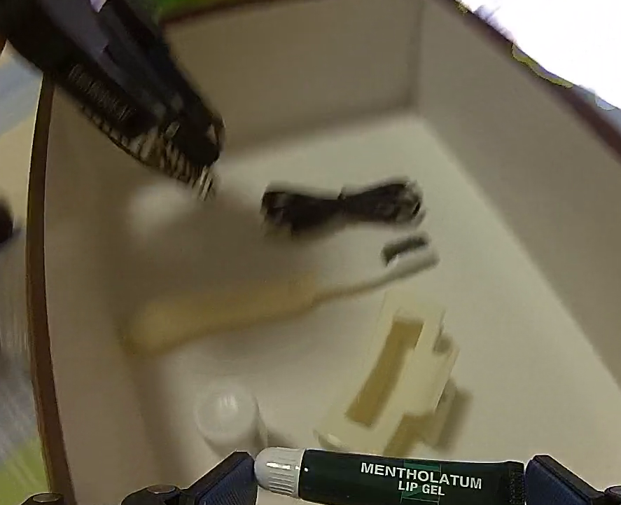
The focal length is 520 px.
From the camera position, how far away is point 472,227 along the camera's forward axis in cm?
31.0

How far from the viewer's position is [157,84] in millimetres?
198

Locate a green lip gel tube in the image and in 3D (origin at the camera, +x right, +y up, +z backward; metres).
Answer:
(408, 488), at (0.024, -0.059, -0.121)

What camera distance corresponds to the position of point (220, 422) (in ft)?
0.635

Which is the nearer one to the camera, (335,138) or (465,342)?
(465,342)

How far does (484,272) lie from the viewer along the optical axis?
11.34 inches

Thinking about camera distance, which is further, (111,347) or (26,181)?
(26,181)

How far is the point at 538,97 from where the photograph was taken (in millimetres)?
245

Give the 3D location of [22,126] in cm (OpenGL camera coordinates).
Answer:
(-25.7, 12.0, -40.7)

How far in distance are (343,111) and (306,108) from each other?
1.16 inches

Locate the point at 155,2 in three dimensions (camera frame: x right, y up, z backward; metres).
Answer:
(-0.136, 0.214, -0.396)

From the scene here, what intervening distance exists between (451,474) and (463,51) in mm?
262

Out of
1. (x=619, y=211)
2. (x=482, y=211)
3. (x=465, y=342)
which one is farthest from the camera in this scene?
(x=482, y=211)

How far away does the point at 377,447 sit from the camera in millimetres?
203

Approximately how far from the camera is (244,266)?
0.297m

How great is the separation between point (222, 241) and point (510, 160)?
0.574ft

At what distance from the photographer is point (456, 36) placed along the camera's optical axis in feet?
0.989

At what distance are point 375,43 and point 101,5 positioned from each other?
0.217 meters

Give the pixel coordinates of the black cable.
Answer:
[345,204]
